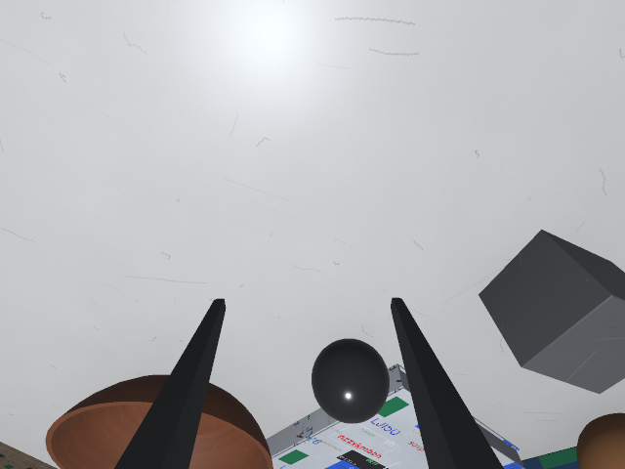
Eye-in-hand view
please estimate depth for the ball located at (350,381)
Tell me briefly.
Its depth is about 16.5 cm.
Do you think the bowl located at (118,424) or the cube located at (562,313) is closer to the camera? Tell me briefly.
The cube is the nearer one.
Checking: how far is pixel (518,158) from my camera right now? Tell me briefly.
Its depth is about 13.8 cm.
How much distance separates the camera from pixel (406,85)? Tell me briefly.
Around 12.4 cm.
What distance is pixel (320,176) from the camera at? Tell me briefly.
Approximately 14.4 cm.
What depth does the camera see pixel (33,424) at? Tell me briefly.
Roughly 25.5 cm.
Can you tell how far pixel (173,224) is from the camera? Tell me briefly.
Depth: 15.7 cm.
Work out which of pixel (382,94) and pixel (8,265) is closer to the camera. Tell me briefly.
Closer: pixel (382,94)
